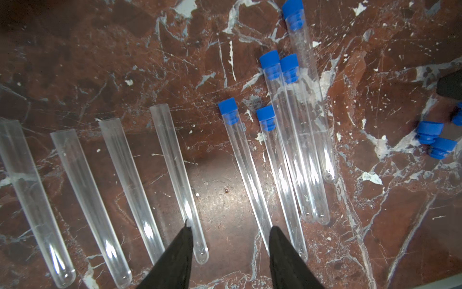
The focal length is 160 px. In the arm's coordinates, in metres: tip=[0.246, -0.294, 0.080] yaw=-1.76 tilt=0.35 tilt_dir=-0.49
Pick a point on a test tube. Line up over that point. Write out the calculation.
Test tube: at (65, 139)
Spot straight below the gripper: (222, 188)
Error right in the image: about -0.137 m
Error up in the image: about 0.048 m
Image right, in the arm's axes = (cos(yaw), sin(yaw)) = (cos(-1.76), sin(-1.76)) = (-0.188, -0.982)
Image up, in the arm's axes = (-sin(yaw), cos(yaw)) = (0.982, -0.188)
Move = error right * image right + error up * image up = -0.137 * (-0.188, -0.982) + 0.048 * (0.982, -0.188) = (0.073, 0.126) m
Goal = tip + move = (0.246, -0.294) + (0.073, 0.126) = (0.319, -0.168) m
Length of the move = sqrt(0.073^2 + 0.126^2) = 0.146 m
Lined up to begin with (within 0.02 m)? 0.146 >= 0.02, so no
